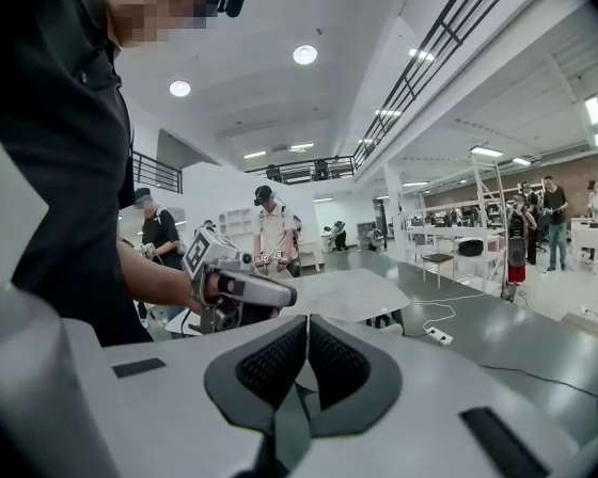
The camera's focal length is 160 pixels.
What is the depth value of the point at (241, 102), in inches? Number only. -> 192.0
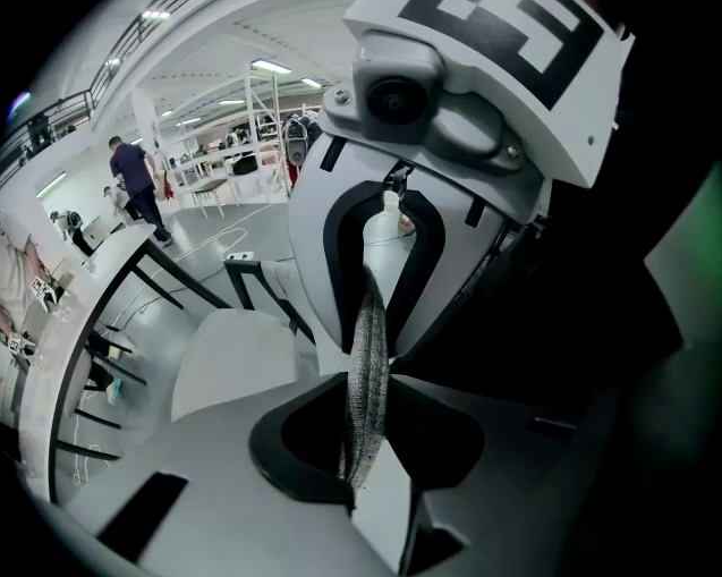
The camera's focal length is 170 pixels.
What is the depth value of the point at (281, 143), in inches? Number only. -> 77.1
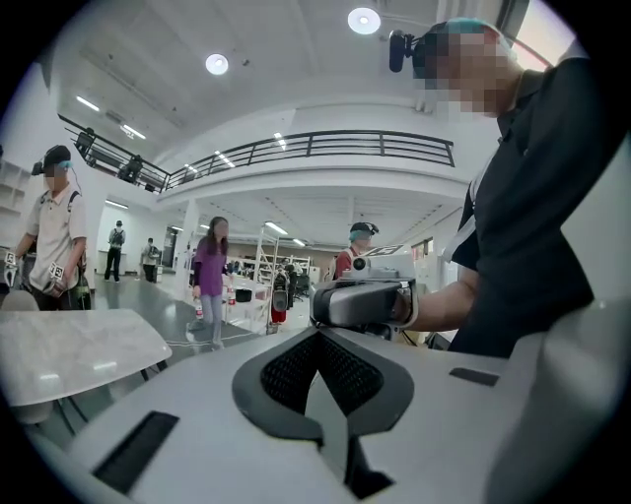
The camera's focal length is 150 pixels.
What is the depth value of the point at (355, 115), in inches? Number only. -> 95.8
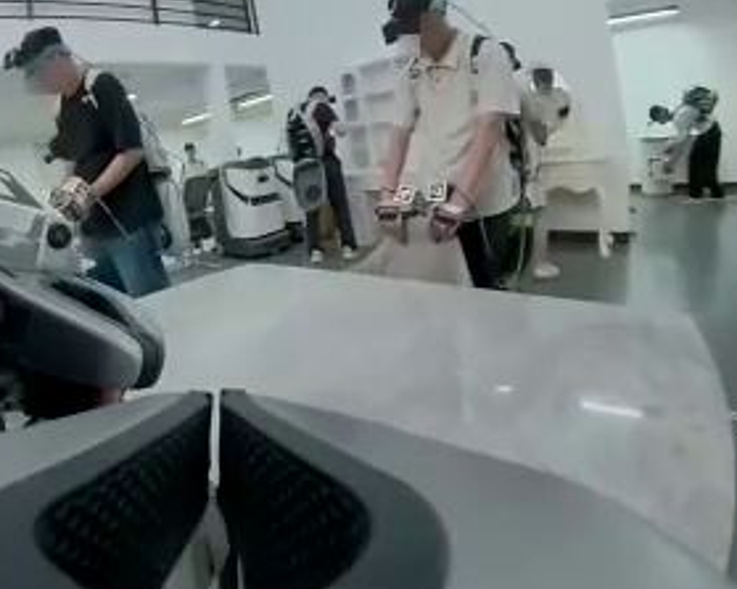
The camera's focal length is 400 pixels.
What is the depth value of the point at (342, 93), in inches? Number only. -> 179.1
